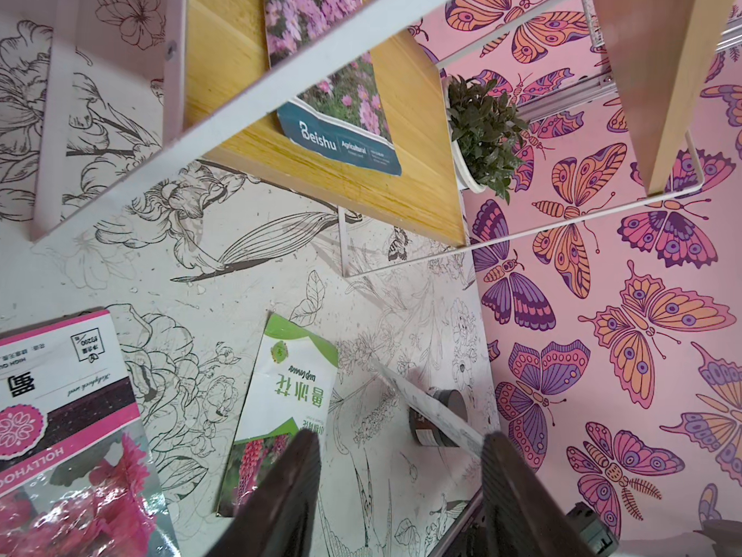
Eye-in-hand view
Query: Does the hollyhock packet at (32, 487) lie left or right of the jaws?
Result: Left.
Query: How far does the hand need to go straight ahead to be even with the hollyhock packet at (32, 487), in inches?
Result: Approx. 2.2 inches.
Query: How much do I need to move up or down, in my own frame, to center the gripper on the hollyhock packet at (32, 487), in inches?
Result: Down: 4.2 inches.
